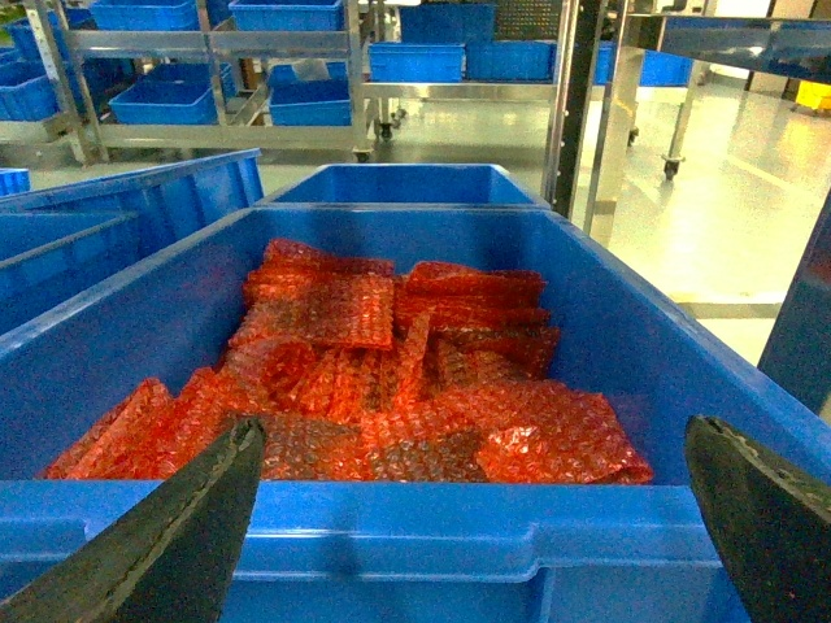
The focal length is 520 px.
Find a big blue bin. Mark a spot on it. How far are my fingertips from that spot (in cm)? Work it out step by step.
Where the fingertips would meet: pixel (471, 440), depth ≈ 10.1 cm
Big blue bin: pixel (465, 184), depth ≈ 102.9 cm
Ahead = object depth - fingertip depth = 102.9 - 10.1 = 92.8 cm
Right of the fingertips ≈ 7.2 cm
Down from the fingertips ≈ -29.5 cm
Total distance = √(ahead² + right² + down²) = √(92.8² + 7.2² + (-29.5)²) = 97.6 cm
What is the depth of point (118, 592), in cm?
6.1
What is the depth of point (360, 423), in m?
0.332
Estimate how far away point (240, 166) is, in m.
0.934
